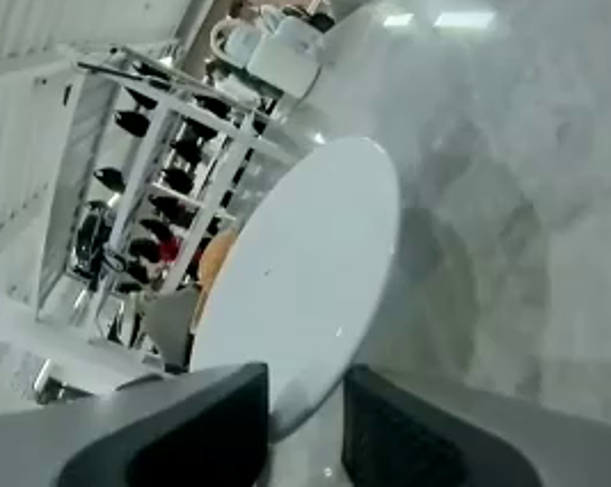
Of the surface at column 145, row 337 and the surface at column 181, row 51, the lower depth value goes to the surface at column 145, row 337.
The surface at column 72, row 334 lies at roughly 2249mm from the camera.
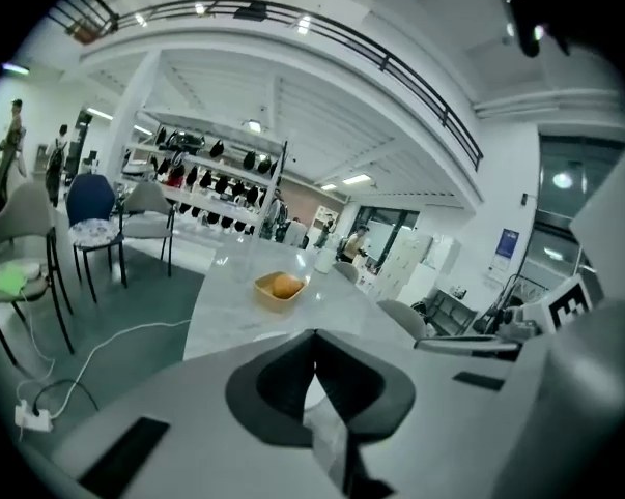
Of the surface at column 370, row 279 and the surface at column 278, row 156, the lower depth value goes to the surface at column 278, row 156.
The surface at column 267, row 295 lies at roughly 360mm from the camera.
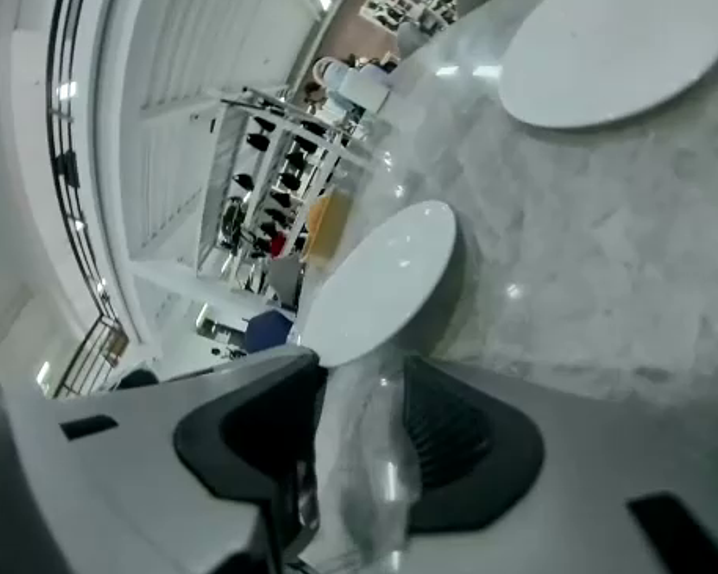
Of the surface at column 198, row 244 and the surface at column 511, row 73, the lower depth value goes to the surface at column 511, row 73.
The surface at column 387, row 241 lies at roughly 213mm from the camera.
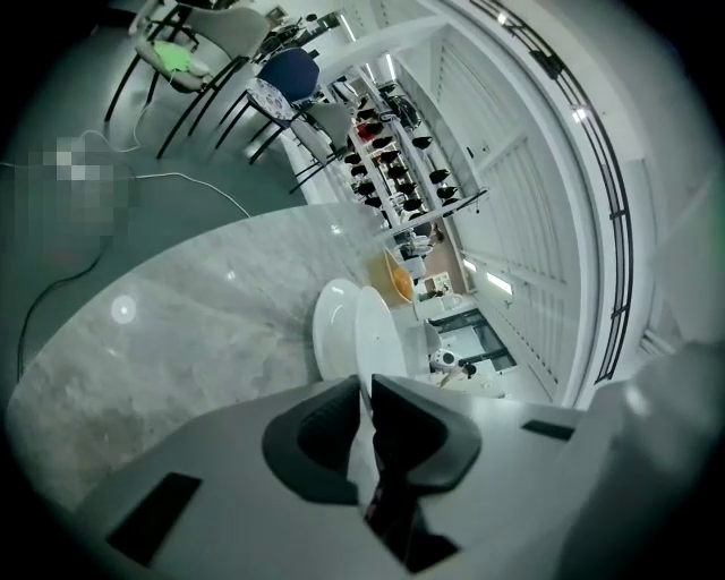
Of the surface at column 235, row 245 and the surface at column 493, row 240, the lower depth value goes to the surface at column 235, row 245.
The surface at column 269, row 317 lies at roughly 112mm from the camera.
